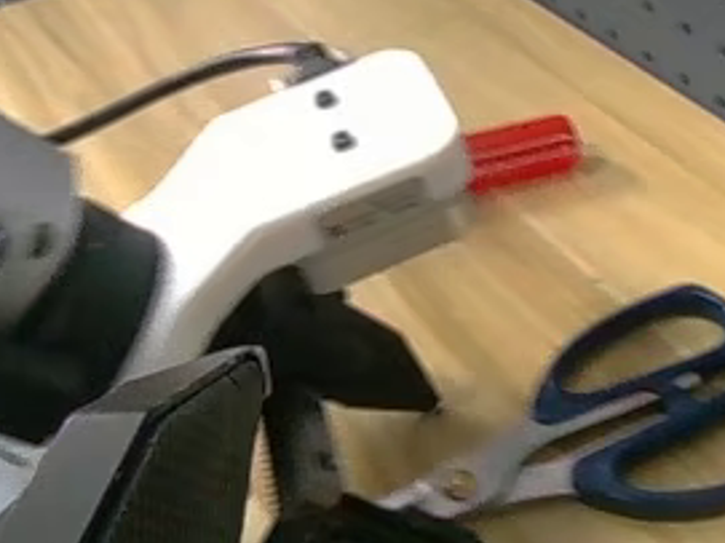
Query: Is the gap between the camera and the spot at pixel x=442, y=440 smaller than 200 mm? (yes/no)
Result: no
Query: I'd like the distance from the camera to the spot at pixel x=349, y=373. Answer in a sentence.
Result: It's roughly 275 mm from the lens.
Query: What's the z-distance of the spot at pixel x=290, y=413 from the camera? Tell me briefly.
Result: 260 mm.
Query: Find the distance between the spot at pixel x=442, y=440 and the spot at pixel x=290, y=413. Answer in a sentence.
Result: The distance is about 84 mm.
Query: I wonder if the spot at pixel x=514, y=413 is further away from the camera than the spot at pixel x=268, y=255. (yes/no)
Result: yes
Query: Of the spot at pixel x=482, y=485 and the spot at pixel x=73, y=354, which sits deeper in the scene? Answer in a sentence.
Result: That would be the spot at pixel x=482, y=485.
